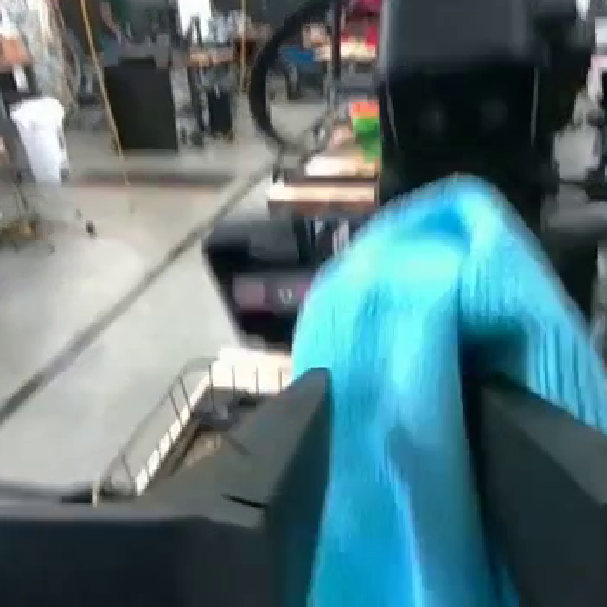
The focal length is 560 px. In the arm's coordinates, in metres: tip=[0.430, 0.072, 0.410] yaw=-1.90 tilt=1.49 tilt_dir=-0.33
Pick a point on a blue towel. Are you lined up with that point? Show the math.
Blue towel: at (440, 286)
Spot straight below the gripper: (408, 398)
Offset right in the image ≈ 0.006 m
Offset up in the image ≈ 0.004 m
Image right, in the arm's axes = (cos(yaw), sin(yaw)) = (cos(-1.90), sin(-1.90)) = (-0.323, -0.946)
Image up, in the arm's axes = (-sin(yaw), cos(yaw)) = (0.946, -0.323)
Move = offset right × image right + offset up × image up = 0.006 × (-0.323, -0.946) + 0.004 × (0.946, -0.323) = (0.002, -0.007) m
Goal = tip + move = (0.430, 0.072) + (0.002, -0.007) = (0.432, 0.065) m
Length of the move = √(0.002² + (-0.007)²) = 0.007 m
Lined up (within 0.02 m)? 0.007 < 0.02, so yes
